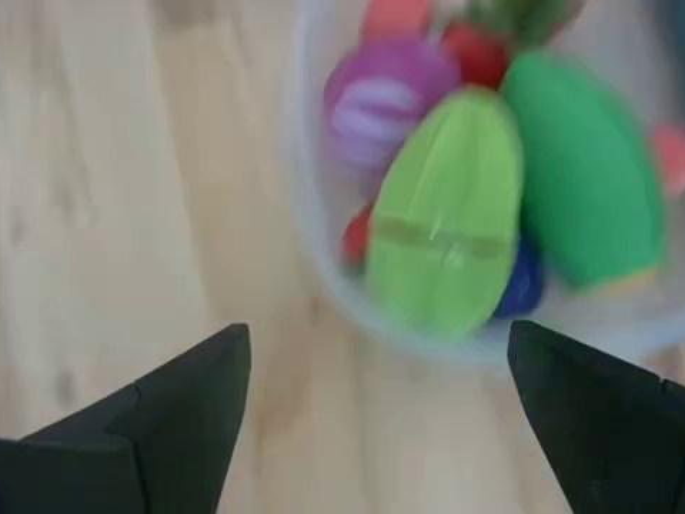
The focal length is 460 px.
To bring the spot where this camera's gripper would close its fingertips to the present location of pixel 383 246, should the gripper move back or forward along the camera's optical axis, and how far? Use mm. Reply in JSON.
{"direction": "forward", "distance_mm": 40}

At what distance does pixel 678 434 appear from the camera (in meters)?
0.060

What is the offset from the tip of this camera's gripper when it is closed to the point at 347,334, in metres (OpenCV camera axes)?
(-0.007, 0.015, 0.094)

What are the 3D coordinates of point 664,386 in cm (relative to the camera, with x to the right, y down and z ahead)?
(5.0, 2.0, 7.2)

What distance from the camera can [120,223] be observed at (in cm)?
20.8

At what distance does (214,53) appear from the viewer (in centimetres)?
21.1

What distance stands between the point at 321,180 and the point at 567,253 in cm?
10.4

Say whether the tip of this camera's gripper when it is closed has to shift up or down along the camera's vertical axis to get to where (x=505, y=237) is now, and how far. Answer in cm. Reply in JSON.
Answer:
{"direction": "up", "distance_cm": 2.5}

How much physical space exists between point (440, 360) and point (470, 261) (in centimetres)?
7.5

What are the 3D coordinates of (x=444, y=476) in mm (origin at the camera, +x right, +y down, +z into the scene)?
(44, 95, 200)

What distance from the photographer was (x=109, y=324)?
0.676ft

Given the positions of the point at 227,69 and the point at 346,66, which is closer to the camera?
the point at 346,66

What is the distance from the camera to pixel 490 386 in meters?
0.201

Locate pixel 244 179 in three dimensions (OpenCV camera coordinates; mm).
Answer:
(-44, -35, 208)

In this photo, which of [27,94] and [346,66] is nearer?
[346,66]

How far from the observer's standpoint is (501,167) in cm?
13.8

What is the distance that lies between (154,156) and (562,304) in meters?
0.190

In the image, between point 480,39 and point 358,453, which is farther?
point 358,453

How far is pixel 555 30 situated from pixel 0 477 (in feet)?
0.674

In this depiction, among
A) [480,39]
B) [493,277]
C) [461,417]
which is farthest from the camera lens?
[461,417]

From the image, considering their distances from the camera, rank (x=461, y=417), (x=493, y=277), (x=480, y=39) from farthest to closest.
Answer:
(x=461, y=417) > (x=480, y=39) > (x=493, y=277)

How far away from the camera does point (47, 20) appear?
0.214 m

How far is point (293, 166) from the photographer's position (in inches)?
8.19

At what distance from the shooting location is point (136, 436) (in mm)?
59

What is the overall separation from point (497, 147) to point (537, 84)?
0.045 m

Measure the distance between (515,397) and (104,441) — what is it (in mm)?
182

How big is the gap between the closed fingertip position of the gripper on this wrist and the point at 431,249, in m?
0.044
